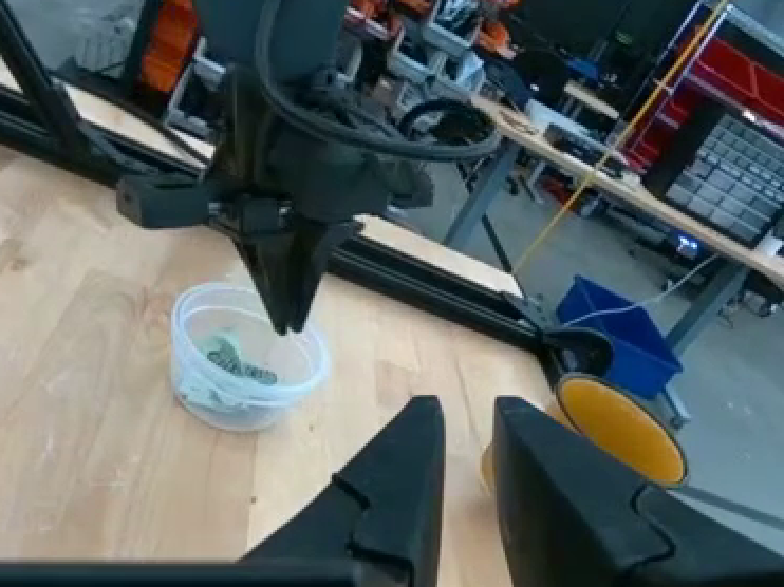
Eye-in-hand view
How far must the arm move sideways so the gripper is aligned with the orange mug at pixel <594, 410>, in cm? Right 13.8cm
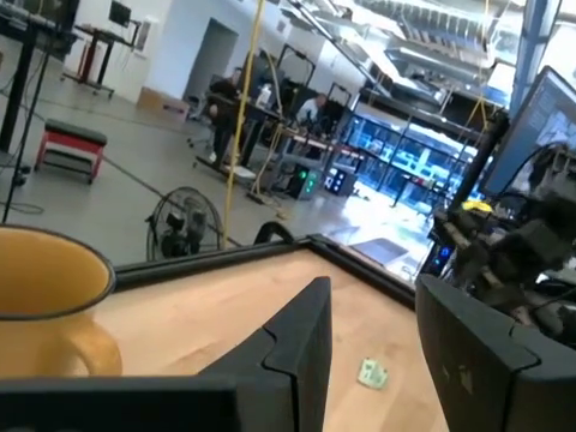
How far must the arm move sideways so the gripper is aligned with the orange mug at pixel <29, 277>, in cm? Left 22.6cm
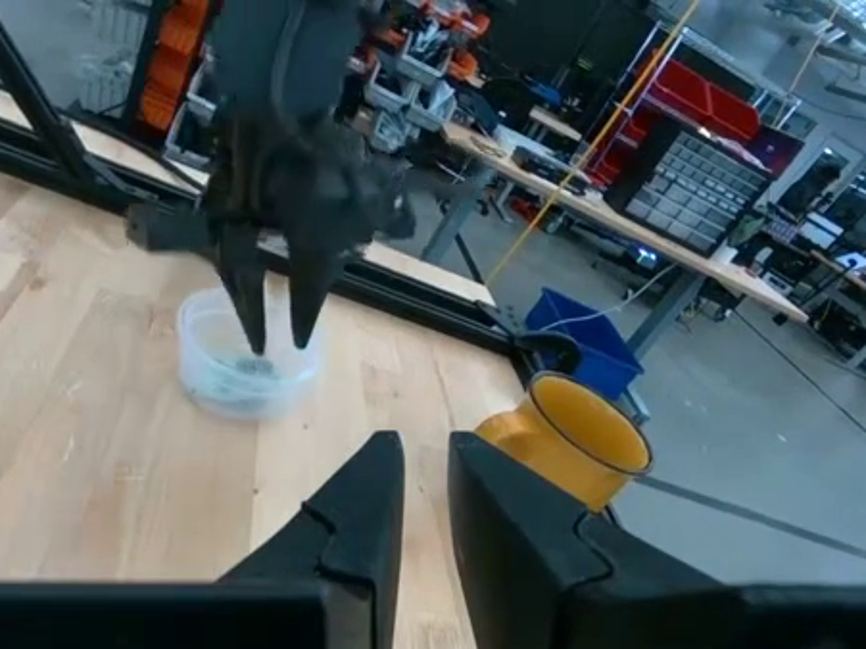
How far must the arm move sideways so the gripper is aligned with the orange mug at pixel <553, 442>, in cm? Right 12.7cm
